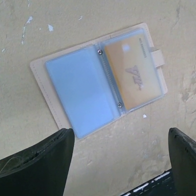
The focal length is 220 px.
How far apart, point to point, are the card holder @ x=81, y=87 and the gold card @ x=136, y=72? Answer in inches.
About 2.9 in.
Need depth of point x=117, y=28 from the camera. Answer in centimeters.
Depth: 27.2 cm.
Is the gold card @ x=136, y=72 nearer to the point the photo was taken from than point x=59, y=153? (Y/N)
N.
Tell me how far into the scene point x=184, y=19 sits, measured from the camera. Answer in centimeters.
I'd say 30.9 cm.
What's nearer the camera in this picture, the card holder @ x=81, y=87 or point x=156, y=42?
Going with the card holder @ x=81, y=87.
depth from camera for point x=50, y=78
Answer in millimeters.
It's 245 mm away.
